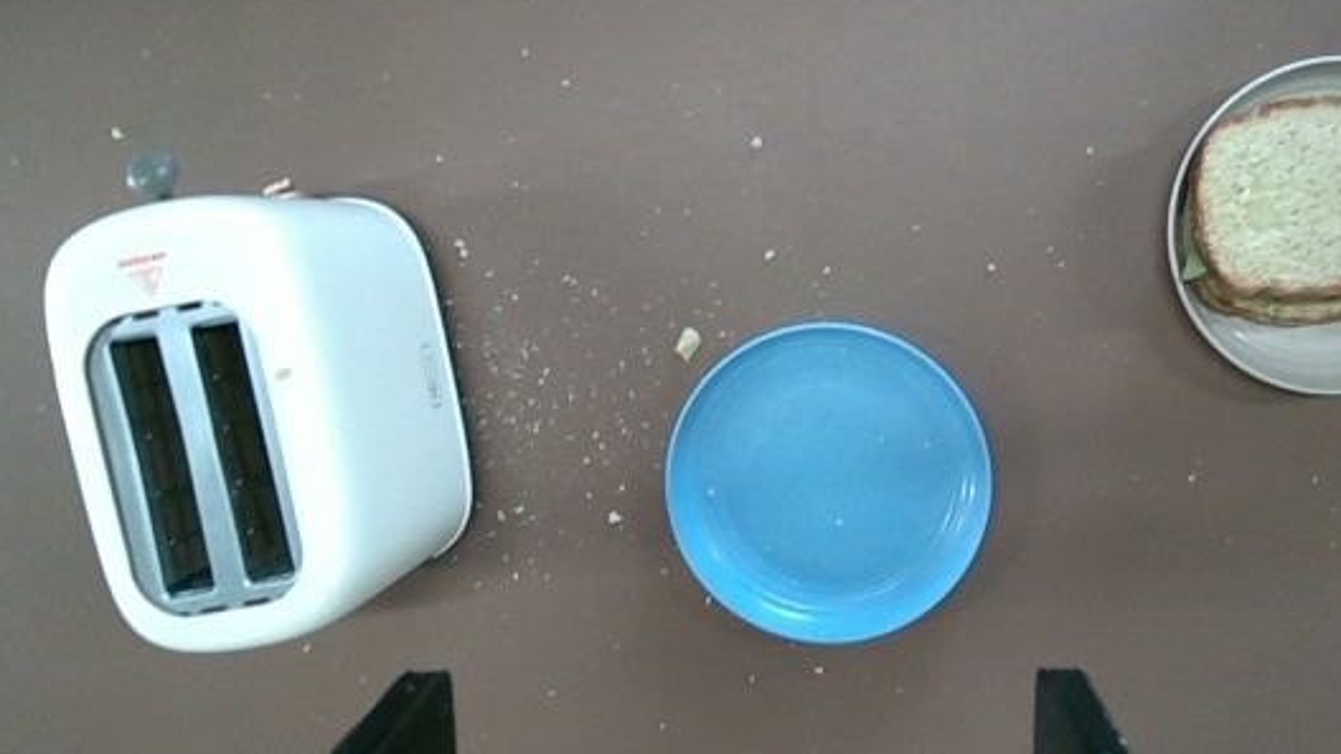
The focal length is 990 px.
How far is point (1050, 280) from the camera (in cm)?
60.8
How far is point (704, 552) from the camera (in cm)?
60.9
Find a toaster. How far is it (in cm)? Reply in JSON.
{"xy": [252, 364], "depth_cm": 46.2}
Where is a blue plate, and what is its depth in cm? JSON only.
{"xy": [829, 453], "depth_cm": 61.4}
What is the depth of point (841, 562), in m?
0.619
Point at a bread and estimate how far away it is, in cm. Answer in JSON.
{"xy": [1329, 194], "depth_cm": 54.4}
